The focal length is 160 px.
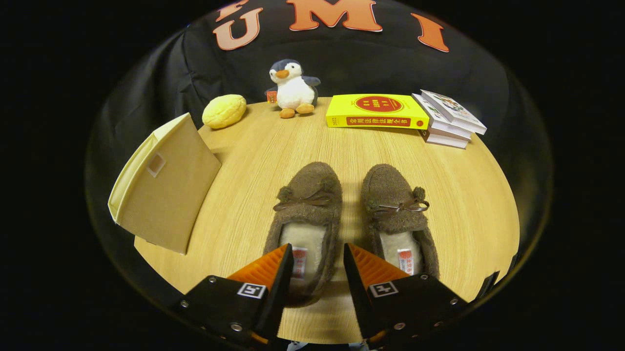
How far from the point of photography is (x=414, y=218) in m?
0.161

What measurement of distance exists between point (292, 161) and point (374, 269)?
0.289 meters

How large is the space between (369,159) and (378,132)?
115 mm

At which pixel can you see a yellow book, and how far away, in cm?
(375, 112), 34.9 cm

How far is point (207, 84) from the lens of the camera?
1.954ft

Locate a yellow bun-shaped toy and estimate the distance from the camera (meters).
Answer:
(224,111), 0.416 meters

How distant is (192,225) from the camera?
0.240 metres

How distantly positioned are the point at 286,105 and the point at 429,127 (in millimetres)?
413

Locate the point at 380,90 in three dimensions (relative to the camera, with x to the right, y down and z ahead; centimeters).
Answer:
(26.4, -44.2, 53.6)

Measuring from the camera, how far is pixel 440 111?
0.330m

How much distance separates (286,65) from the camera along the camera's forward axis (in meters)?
0.331

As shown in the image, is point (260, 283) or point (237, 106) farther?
point (237, 106)

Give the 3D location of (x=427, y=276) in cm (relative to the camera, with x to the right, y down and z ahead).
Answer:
(6.6, 6.5, 6.2)

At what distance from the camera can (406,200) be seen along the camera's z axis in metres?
0.183

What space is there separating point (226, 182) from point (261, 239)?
0.174m

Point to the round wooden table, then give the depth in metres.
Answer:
(254, 161), 0.350 metres

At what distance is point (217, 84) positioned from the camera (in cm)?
62.8

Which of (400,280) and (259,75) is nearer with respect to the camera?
(400,280)

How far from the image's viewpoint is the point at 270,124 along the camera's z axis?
1.473 ft

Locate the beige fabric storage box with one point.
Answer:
(166, 190)

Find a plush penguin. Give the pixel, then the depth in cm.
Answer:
(293, 88), 39.2 cm
